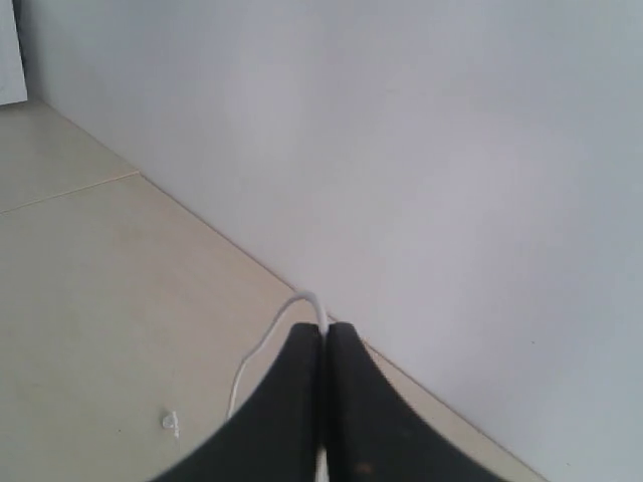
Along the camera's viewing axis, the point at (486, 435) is 25 in out.
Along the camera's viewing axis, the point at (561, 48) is 16 in out.
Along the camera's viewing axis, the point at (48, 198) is 35 in out.
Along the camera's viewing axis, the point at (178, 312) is 28 in out.
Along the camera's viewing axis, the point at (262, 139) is 28 in out.
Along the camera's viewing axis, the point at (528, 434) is 23 in out.
